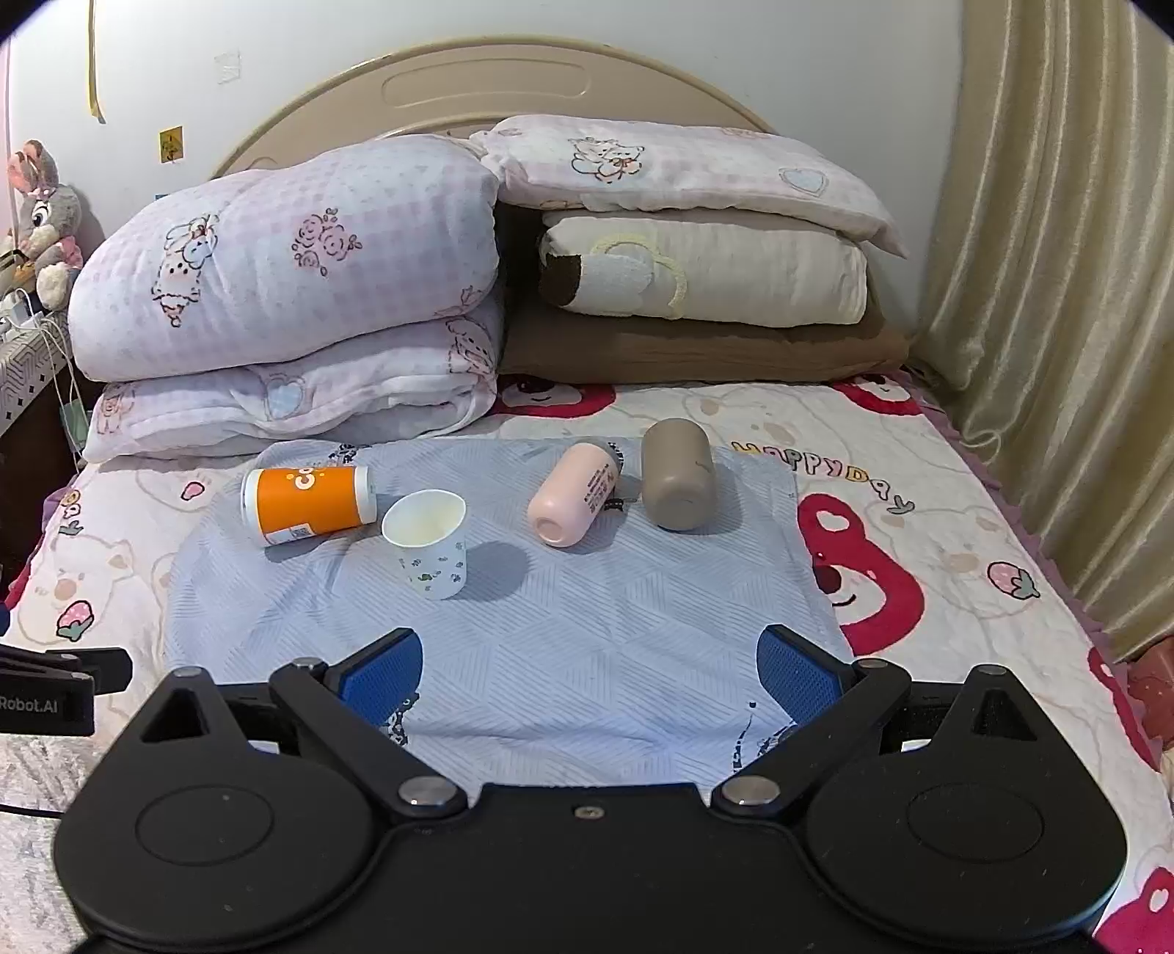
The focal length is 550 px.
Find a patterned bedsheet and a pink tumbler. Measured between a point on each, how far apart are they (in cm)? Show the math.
Patterned bedsheet: pixel (923, 571), depth ~ 55.1 cm
Pink tumbler: pixel (585, 475), depth ~ 53.5 cm
Difference across the image ~ 40.9 cm
Depth difference = 55.1 - 53.5 = 1.6 cm
Straight-line distance = sqrt(difference across the image**2 + depth difference**2) = sqrt(40.9**2 + 1.6**2) = 40.9 cm
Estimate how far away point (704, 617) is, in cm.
48.1
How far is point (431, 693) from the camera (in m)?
0.414
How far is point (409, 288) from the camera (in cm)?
57.1
